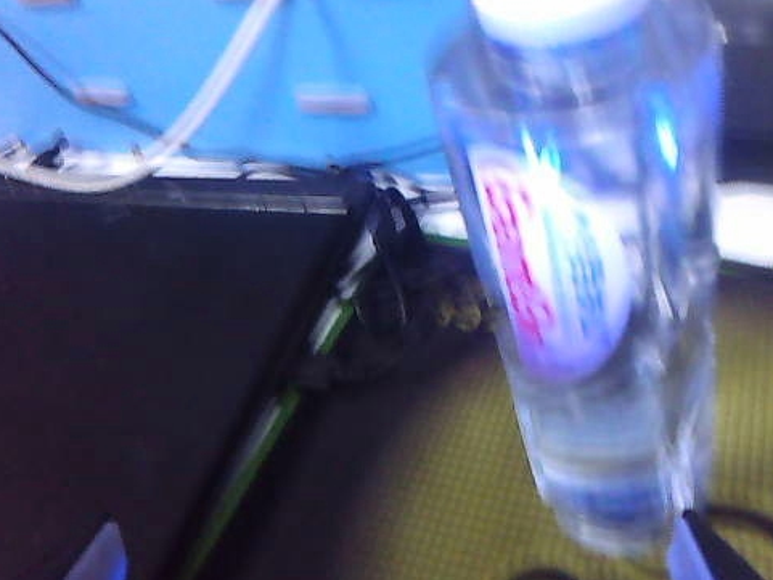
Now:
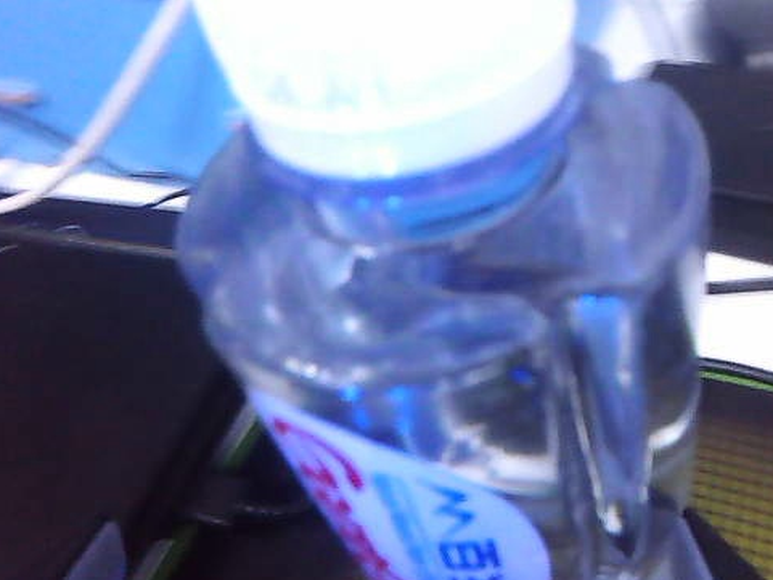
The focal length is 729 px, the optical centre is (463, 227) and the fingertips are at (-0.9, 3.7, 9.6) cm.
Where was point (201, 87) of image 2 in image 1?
[280, 76]
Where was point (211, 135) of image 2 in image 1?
[287, 118]
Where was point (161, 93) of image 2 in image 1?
[246, 84]
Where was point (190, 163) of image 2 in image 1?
[270, 143]
